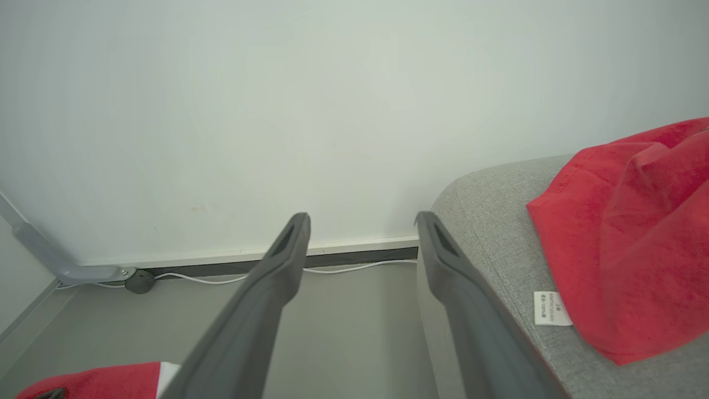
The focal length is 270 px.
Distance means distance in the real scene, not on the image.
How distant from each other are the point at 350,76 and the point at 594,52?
0.363 meters

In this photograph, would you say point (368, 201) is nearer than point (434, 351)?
No

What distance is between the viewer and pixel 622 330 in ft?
0.418

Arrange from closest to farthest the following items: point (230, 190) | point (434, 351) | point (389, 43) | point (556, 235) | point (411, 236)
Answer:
point (556, 235), point (434, 351), point (389, 43), point (230, 190), point (411, 236)

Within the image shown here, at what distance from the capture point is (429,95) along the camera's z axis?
43.0cm

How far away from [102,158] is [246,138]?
276 millimetres

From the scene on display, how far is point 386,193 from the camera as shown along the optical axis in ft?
1.756

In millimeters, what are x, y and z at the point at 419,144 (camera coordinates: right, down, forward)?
(112, -92, 477)

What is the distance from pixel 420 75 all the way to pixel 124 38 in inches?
17.09

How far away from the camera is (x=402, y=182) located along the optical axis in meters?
0.520

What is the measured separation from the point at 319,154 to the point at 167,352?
0.472 metres

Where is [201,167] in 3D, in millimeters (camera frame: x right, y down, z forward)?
(-281, -56, 499)

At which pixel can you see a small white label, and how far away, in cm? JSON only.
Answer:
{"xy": [551, 307], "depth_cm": 17.7}

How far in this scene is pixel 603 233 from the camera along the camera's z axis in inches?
6.53

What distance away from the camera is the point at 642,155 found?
157 mm

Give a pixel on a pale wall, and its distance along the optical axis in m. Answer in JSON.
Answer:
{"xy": [332, 110], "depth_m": 0.444}

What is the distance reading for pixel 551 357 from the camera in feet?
0.526

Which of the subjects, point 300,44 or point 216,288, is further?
point 216,288

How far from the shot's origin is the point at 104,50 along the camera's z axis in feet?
1.263
